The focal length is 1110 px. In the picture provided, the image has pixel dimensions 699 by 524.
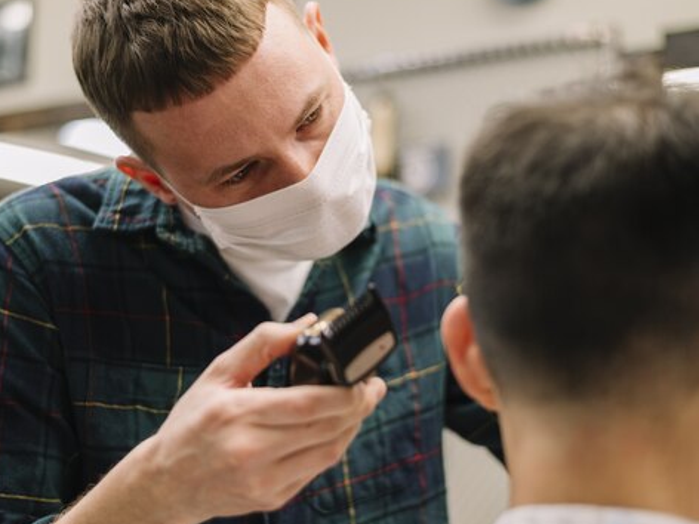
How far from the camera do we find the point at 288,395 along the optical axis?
107 centimetres

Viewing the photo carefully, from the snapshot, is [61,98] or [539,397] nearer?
[539,397]

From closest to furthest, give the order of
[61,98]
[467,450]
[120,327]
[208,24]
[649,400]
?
[649,400]
[208,24]
[120,327]
[467,450]
[61,98]

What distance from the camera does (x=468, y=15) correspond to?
3.97 m

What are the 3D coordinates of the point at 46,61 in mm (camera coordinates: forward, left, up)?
(5011, 1359, 900)

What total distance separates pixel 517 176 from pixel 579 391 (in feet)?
0.61

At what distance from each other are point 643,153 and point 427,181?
9.58ft

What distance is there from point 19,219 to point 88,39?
30 cm

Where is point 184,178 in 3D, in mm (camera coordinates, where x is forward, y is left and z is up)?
(1421, 210, 107)

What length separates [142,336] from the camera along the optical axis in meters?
1.56

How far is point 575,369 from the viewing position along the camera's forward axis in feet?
2.99

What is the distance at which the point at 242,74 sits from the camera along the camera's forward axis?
4.37 feet

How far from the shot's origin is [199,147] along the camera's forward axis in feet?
4.47

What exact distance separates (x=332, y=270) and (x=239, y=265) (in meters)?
0.15

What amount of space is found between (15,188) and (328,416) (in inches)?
173

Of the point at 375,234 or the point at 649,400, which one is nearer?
the point at 649,400

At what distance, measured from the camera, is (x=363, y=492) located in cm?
159

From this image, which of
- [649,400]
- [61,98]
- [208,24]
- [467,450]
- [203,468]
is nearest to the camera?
[649,400]

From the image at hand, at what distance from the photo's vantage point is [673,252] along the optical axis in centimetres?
88

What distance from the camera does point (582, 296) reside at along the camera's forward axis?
897 mm

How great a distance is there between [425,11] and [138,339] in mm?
2779

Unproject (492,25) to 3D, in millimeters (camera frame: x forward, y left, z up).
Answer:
(3887, -499, 824)
